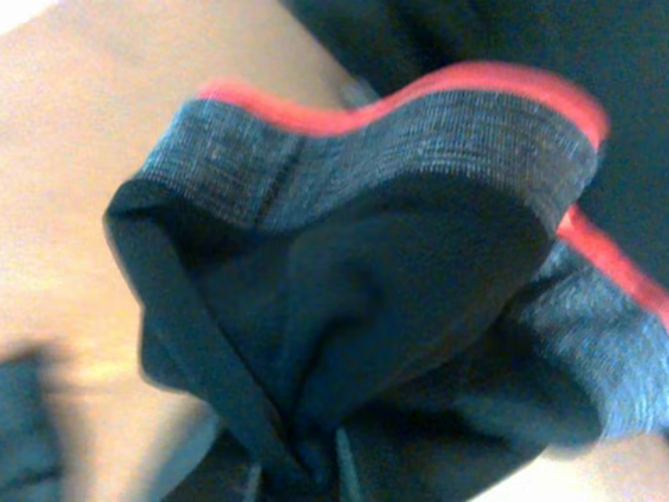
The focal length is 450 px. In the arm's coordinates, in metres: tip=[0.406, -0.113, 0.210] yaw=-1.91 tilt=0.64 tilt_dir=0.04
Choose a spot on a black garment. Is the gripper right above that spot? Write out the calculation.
Black garment: at (659, 55)
Spot straight below the gripper: (392, 350)
Offset right in the image ~ 0.160 m
Offset up in the image ~ 0.172 m
Image right, in the arm's axes = (cos(yaw), sin(yaw)) = (cos(-1.91), sin(-1.91)) = (-0.333, -0.943)
Image up, in the arm's axes = (-sin(yaw), cos(yaw)) = (0.943, -0.333)
Move = offset right * image right + offset up * image up = 0.160 * (-0.333, -0.943) + 0.172 * (0.943, -0.333) = (0.109, -0.208) m
New position = tip + move = (0.406, -0.113) + (0.109, -0.208) = (0.515, -0.321) m
Length of the move = sqrt(0.109**2 + (-0.208)**2) = 0.235 m
Lined up (within 0.02 m)? 0.235 >= 0.02, so no
